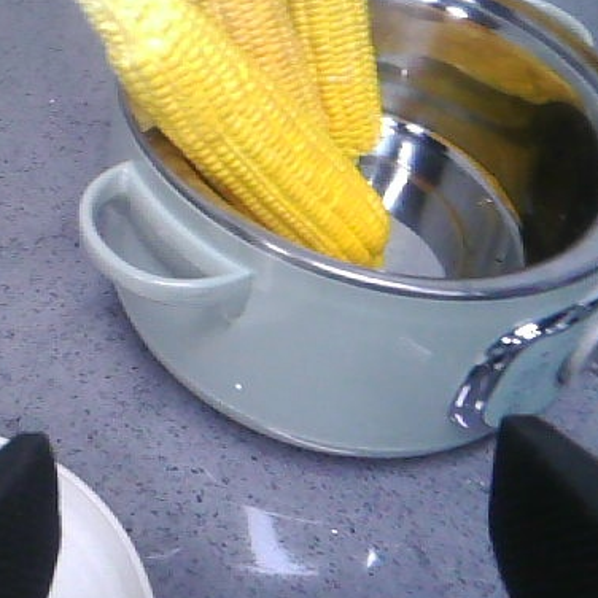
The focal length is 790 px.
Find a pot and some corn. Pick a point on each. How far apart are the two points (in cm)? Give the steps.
Pot: at (511, 167), depth ≈ 42.7 cm
Corn: at (236, 124), depth ≈ 29.7 cm
Difference across the image ≈ 14.3 cm
Depth difference = 42.7 - 29.7 = 13.0 cm
Distance = √(difference across the image² + depth difference²) = √(14.3² + 13.0²) = 19.3 cm
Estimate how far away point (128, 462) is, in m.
0.361
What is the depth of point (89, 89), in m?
0.533
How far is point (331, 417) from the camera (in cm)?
32.6
